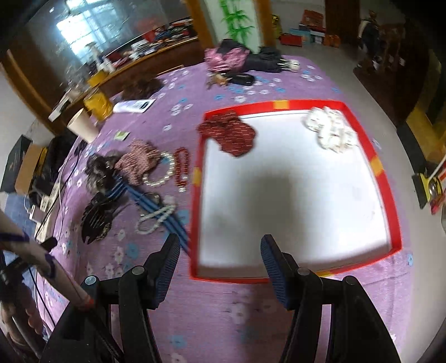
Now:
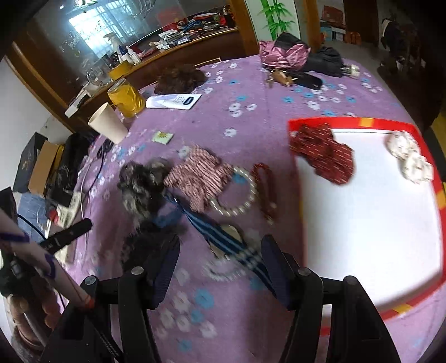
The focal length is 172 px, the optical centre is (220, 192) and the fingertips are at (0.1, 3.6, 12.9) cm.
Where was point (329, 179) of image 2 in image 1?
[228, 153]
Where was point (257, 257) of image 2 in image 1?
[166, 214]
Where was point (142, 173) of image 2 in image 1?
[101, 161]
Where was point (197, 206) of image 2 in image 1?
[132, 181]
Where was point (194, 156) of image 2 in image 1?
[133, 146]
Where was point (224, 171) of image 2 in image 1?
[152, 155]
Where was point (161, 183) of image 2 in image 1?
[113, 167]
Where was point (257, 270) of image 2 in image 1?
[165, 222]
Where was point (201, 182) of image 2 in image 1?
[135, 163]
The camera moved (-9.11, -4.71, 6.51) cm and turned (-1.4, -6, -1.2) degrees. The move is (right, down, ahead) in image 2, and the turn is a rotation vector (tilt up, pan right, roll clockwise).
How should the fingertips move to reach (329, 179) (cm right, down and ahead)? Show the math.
Match in image 1: (228, 153)
Lens distortion: too large to triangulate
Depth by eye ≈ 17.9 cm
Right of the camera ≈ 13.3 cm
Down from the camera ≈ -1.5 cm
From the fingertips = (right, down, depth) − fingertips = (13.3, -1.5, 17.9) − (0.1, 3.6, 12.9) = (13.2, -5.1, 5.0) cm
Would the fingertips close on that exact spot? no
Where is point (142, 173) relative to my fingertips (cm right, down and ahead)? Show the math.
Match in image 1: (101, 161)
Lens distortion: too large to triangulate
Depth by eye ≈ 23.5 cm
Right of the camera ≈ -11.5 cm
Down from the camera ≈ -2.8 cm
From the fingertips = (right, down, depth) − fingertips = (-11.5, -2.8, 23.5) − (0.1, 3.6, 12.9) = (-11.6, -6.4, 10.6) cm
Would the fingertips close on that exact spot? no
